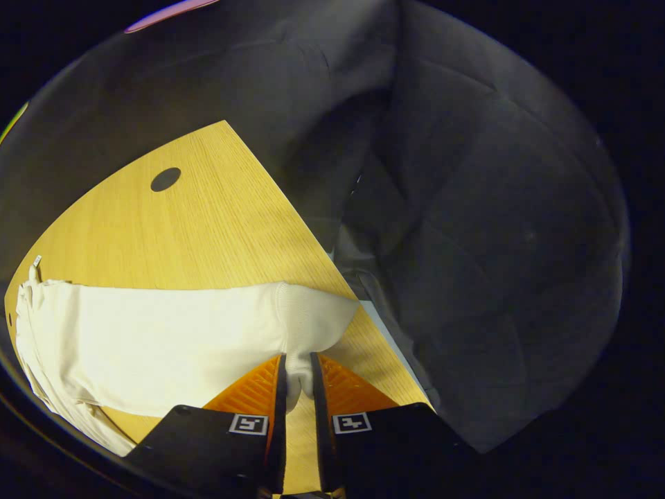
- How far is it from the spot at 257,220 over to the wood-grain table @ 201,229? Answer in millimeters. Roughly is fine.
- 62mm
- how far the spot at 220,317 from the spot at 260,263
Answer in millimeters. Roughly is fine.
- 65mm
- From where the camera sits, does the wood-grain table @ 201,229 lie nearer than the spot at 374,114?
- yes
